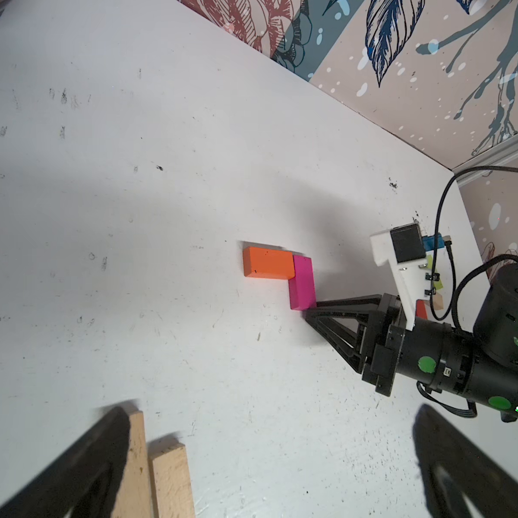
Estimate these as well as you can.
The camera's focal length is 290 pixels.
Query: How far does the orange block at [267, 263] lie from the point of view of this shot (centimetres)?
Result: Roughly 32.0 cm.
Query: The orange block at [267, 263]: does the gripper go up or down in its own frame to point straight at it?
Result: Down.
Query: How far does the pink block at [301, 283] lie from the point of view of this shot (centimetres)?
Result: Roughly 33.9 cm.
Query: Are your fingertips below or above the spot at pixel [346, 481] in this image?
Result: Above.
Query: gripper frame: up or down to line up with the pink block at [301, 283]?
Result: Down.
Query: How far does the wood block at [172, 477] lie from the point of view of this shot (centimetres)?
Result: Roughly 21.2 cm.
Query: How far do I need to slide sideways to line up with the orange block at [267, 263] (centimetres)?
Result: Left 0.2 cm.
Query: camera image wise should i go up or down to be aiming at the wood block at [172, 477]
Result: Down.
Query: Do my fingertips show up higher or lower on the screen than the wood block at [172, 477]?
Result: Higher.
